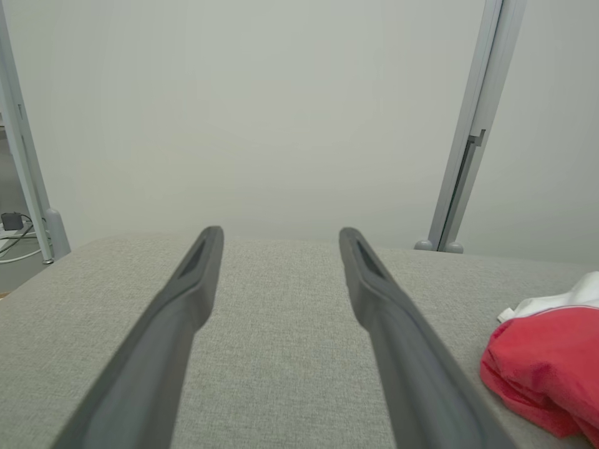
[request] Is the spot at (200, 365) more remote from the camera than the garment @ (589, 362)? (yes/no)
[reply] Yes.
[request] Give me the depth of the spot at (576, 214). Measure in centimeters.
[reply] 67.1
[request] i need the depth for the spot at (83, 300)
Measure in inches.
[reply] 12.2
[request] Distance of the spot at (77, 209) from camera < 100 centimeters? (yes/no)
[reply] Yes.
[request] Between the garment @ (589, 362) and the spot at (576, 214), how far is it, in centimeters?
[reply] 65.3
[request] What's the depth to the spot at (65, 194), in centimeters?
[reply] 77.0
